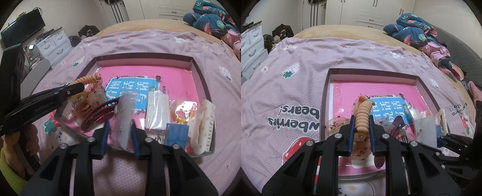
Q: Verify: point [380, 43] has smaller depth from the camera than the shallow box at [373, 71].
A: No
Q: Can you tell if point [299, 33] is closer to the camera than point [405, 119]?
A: No
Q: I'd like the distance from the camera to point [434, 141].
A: Along the camera's viewing axis, point [434, 141] is 11.0 cm out.
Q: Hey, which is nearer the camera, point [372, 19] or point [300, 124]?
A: The nearer to the camera, of point [372, 19] and point [300, 124], is point [300, 124].
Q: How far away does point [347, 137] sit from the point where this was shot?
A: The picture puts point [347, 137] at a depth of 8.1 cm.
